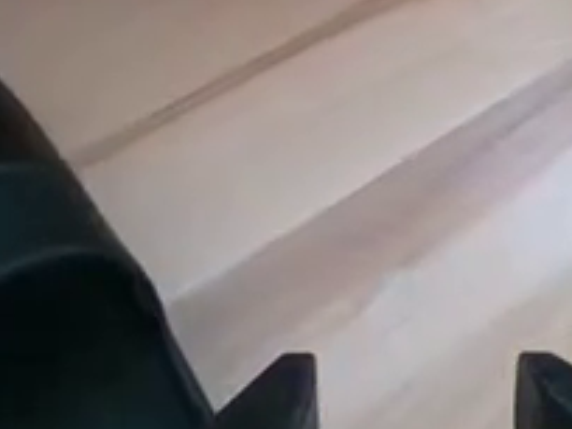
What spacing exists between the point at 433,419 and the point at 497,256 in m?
0.045

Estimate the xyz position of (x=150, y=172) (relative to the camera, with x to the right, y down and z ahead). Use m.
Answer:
(-0.033, -0.010, 0.225)

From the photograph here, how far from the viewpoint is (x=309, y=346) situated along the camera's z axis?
204 mm

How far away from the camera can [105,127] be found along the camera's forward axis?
23.1 cm

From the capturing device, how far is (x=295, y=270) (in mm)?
213

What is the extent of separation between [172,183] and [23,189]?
0.059 m

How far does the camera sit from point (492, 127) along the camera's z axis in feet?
0.774

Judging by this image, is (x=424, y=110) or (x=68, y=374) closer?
(x=68, y=374)

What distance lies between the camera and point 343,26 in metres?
0.249

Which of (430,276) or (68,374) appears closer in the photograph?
(68,374)

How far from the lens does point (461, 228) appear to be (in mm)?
221

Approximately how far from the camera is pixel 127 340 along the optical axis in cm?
18.0

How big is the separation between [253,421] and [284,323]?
12.3 centimetres

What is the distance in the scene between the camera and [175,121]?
23.2 centimetres

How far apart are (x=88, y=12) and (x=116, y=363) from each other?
0.110 meters

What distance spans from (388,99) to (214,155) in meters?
0.049

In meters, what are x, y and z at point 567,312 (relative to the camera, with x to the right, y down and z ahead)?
(0.067, 0.023, 0.211)

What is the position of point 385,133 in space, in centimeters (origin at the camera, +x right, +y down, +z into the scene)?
(2.6, -2.1, 23.3)

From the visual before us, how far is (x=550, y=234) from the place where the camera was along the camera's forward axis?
22.1cm

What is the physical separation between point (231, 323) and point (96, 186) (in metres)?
0.049
